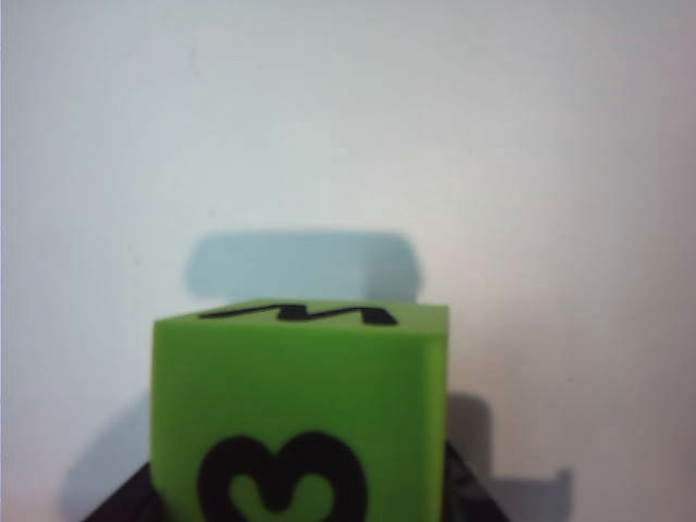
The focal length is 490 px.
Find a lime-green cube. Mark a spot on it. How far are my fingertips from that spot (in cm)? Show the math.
Where the fingertips would meet: at (309, 460), depth ≈ 9.5 cm
Lime-green cube: at (298, 412), depth ≈ 8.0 cm
Ahead = object depth - fingertip depth = 8.0 - 9.5 = -1.5 cm
Right of the fingertips ≈ 0.0 cm
Down from the fingertips ≈ -1.4 cm
Distance = sqrt(ahead^2 + right^2 + down^2) = sqrt((-1.5)^2 + 0.0^2 + (-1.4)^2) = 2.1 cm
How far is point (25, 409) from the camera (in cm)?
19.1
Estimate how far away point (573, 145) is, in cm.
17.1
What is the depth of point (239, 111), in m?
0.180
